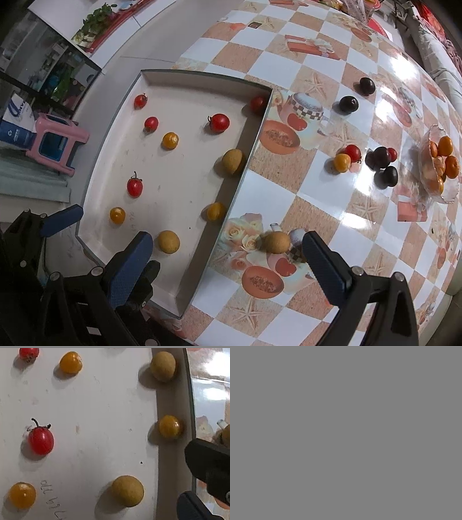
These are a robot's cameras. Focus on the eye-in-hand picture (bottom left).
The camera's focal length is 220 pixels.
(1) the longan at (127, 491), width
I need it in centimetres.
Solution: Roughly 2.5 centimetres
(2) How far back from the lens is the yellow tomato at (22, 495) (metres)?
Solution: Roughly 0.167 metres
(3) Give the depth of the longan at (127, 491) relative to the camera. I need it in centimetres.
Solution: Roughly 16.1 centimetres
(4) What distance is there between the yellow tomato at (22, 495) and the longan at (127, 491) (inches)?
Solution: Roughly 3.3 inches
